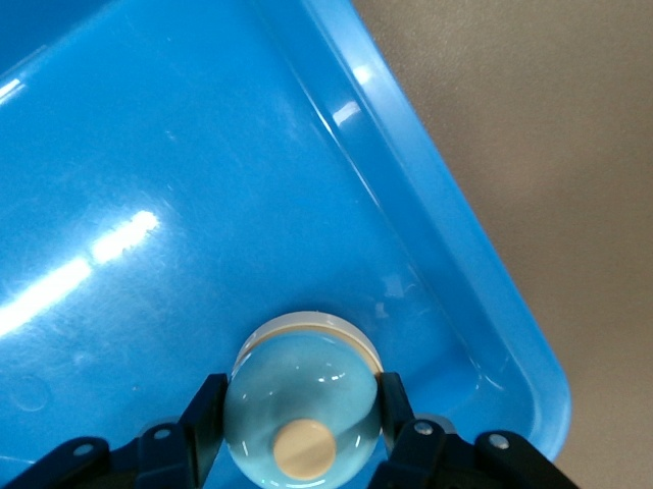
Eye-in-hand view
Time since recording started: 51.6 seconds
Which is closest to the camera between the blue bell seen at (x=303, y=409) and the spot at pixel (x=345, y=227)? Reply in plain English. Looks like the blue bell seen at (x=303, y=409).
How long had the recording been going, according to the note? It had been going for 51.6 seconds.
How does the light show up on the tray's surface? As bright, glossy reflections
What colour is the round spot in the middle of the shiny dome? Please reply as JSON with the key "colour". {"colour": "beige"}
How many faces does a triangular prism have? Five faces
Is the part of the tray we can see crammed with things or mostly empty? The visible part of the tray is mostly empty.
The spot at pixel (x=628, y=289) is how far from the camera? (Unit: mm) Reply in plain English. Close to 173mm.
